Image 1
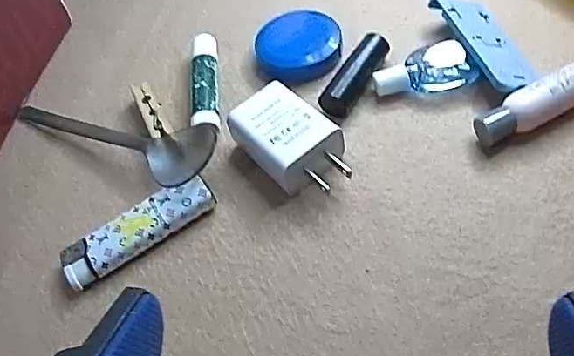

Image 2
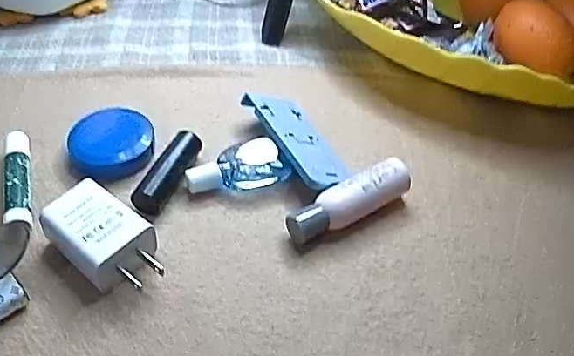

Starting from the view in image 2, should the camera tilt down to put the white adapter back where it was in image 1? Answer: Yes.
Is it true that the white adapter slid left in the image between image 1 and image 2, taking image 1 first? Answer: Yes.
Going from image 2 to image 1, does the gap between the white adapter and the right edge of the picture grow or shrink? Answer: Shrink.
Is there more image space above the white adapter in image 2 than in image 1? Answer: Yes.
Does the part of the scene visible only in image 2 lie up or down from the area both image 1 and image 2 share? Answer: Up.
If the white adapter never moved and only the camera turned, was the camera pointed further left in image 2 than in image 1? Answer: No.
